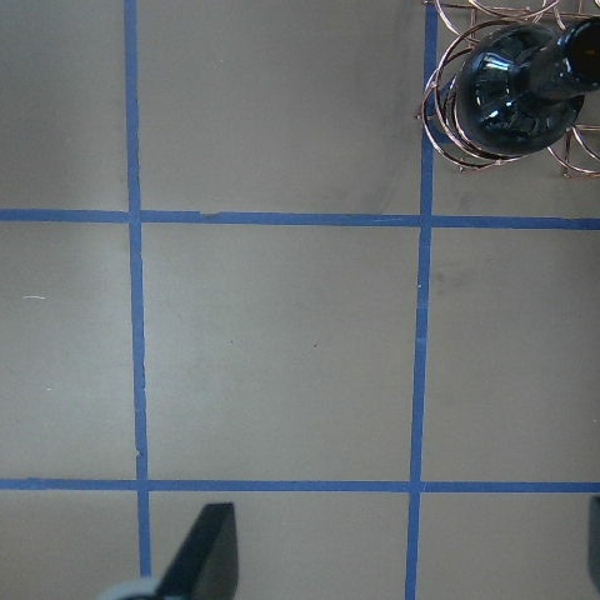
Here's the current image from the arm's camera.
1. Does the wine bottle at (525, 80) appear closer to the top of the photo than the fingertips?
Yes.
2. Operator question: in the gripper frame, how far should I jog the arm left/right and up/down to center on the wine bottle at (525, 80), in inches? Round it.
3 in right and 6 in up.
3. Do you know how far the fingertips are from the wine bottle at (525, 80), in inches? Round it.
About 9 in.
